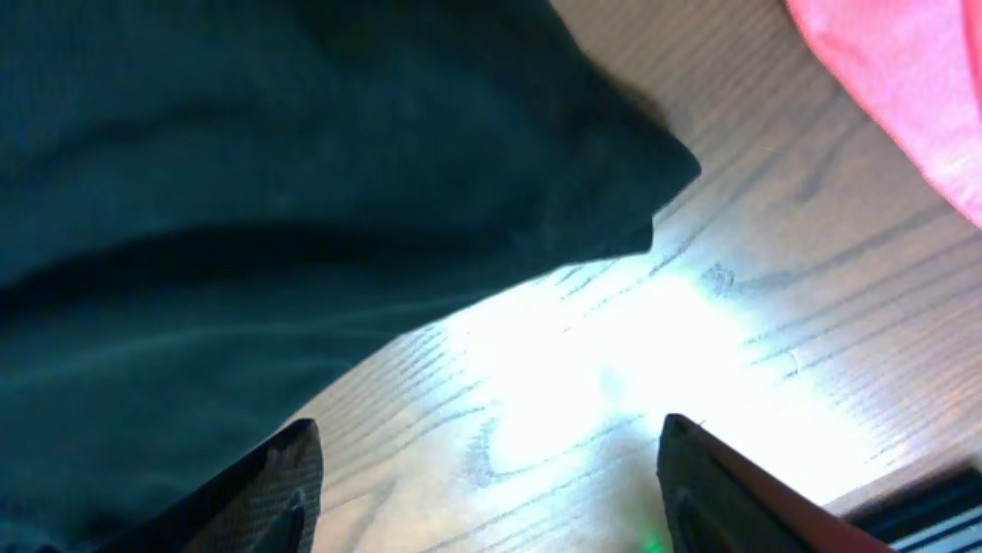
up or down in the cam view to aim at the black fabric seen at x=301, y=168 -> Up
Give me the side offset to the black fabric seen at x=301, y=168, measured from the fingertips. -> Left: 8.2 cm
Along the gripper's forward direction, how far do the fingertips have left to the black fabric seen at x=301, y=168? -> 14.5 cm
